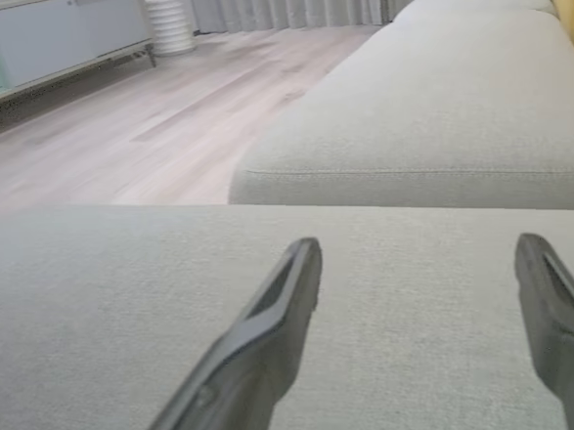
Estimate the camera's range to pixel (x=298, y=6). 3.840 metres
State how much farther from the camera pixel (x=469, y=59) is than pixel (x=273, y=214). 0.399 metres
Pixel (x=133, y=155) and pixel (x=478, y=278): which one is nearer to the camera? Pixel (x=478, y=278)
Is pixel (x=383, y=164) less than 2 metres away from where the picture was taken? Yes
